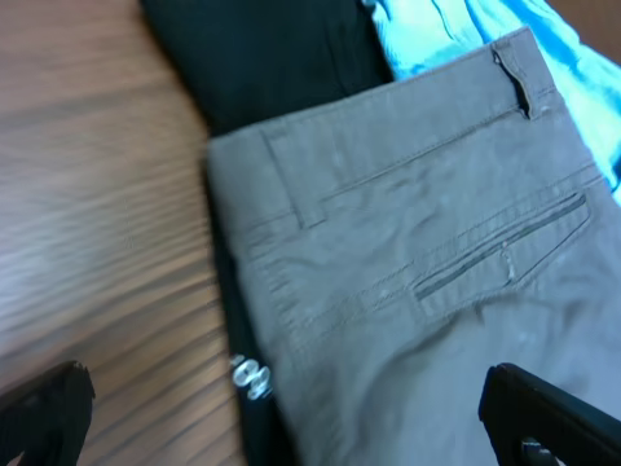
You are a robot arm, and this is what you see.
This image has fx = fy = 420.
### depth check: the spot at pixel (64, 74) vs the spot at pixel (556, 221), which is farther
The spot at pixel (556, 221) is the more distant one.

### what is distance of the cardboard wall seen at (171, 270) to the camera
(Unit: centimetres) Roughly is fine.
I can't spot any cardboard wall.

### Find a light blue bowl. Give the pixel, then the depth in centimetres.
I can't tell, because I don't see any light blue bowl.

